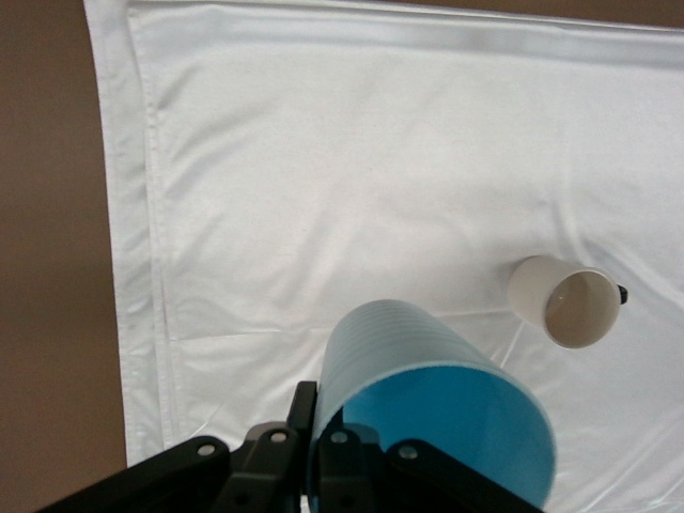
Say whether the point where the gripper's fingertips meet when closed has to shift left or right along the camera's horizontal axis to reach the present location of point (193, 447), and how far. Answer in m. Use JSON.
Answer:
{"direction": "left", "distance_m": 0.031}

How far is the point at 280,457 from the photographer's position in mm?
109

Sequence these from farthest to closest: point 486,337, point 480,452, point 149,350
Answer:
1. point 486,337
2. point 149,350
3. point 480,452

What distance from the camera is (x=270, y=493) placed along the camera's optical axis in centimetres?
8.8

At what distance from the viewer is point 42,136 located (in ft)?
1.385

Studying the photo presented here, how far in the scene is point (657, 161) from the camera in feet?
1.697

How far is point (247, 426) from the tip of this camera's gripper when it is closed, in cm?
40.0

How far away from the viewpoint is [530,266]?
501mm

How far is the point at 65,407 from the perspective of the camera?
48.5cm

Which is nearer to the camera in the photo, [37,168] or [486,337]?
[37,168]

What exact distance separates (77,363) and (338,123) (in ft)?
1.335

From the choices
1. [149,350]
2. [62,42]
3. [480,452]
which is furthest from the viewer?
[149,350]

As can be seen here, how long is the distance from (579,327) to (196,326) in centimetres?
45.2

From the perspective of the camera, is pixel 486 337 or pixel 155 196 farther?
pixel 486 337

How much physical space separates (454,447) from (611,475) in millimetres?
625

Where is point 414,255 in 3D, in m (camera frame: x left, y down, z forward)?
(-0.083, -0.006, 0.501)

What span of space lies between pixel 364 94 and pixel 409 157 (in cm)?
8.6

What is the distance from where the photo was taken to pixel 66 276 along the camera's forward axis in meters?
0.454

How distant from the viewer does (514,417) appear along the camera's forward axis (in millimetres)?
145

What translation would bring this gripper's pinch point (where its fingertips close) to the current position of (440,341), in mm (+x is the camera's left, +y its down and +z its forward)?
(-41, -36, -30)

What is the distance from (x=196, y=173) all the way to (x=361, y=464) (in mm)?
407

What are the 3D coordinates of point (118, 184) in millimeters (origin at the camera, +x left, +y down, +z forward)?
(243, -82, 440)

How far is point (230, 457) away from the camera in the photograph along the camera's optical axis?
113 millimetres

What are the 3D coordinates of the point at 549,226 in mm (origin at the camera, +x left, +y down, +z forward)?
(-257, -44, 517)

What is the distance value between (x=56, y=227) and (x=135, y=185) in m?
0.097

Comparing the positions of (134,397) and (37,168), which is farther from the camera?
(134,397)

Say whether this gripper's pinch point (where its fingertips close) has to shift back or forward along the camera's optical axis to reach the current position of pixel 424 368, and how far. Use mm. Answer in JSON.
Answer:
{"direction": "forward", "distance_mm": 39}
